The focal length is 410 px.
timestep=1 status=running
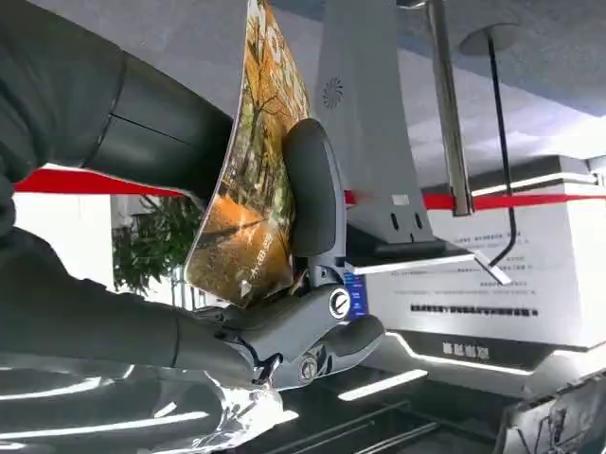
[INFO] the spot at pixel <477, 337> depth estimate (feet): 18.2
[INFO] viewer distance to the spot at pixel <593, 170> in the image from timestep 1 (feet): 17.0
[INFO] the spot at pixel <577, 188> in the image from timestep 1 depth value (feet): 16.3
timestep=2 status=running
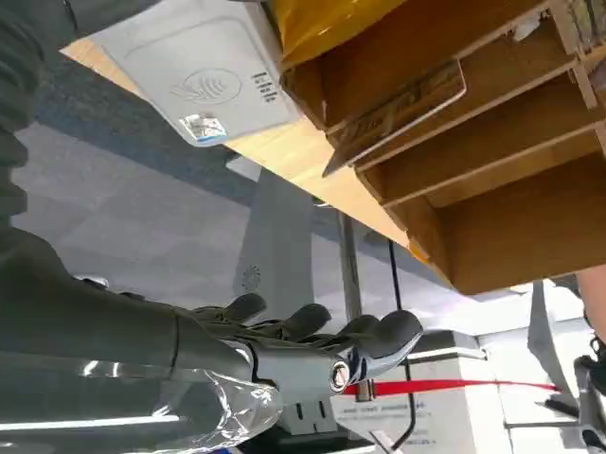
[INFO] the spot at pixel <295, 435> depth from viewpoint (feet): 3.6
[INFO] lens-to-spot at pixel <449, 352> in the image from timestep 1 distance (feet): 19.2
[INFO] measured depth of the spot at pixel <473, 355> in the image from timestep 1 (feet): 18.4
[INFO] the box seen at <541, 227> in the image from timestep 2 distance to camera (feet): 0.7
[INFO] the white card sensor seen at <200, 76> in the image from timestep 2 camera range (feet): 0.7
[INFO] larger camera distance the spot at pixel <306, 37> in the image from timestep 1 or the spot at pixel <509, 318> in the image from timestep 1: spot at pixel <509, 318> in the image from timestep 1
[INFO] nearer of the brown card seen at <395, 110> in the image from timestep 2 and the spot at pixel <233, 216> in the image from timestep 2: brown card seen at <395, 110> in the image from timestep 2
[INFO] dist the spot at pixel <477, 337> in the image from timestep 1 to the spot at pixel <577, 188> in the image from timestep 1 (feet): 7.5
